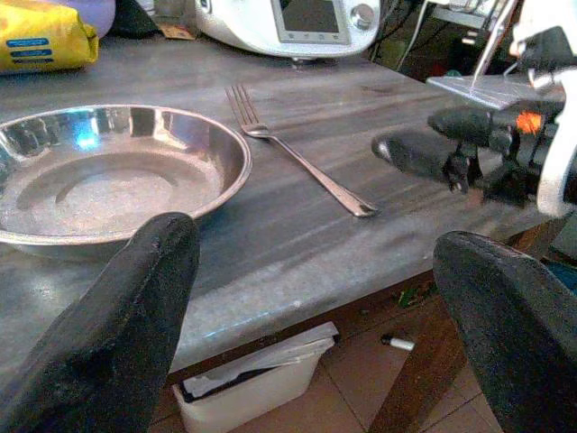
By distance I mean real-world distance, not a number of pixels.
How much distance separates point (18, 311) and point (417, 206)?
9.36 inches

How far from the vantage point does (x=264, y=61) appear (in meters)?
0.540

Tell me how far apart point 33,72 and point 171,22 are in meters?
0.324

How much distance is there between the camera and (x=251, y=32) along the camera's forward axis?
0.492 metres

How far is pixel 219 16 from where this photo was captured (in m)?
0.494

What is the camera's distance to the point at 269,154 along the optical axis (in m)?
0.298

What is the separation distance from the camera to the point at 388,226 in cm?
23.6

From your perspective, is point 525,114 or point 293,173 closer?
point 525,114

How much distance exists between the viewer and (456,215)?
25.5 centimetres

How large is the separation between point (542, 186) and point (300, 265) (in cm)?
12.6

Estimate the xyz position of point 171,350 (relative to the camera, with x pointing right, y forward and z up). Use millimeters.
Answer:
(-27, 80, -30)

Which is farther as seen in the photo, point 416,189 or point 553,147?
point 416,189

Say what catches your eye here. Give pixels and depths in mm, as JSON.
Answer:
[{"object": "steel bowl", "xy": [108, 172], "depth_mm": 240}]

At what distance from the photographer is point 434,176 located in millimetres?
222

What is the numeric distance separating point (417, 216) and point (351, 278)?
0.266ft

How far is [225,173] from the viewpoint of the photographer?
243mm

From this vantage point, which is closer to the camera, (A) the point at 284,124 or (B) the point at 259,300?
(B) the point at 259,300

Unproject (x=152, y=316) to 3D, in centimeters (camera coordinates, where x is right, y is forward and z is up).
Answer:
(-2.7, 7.0, -2.0)
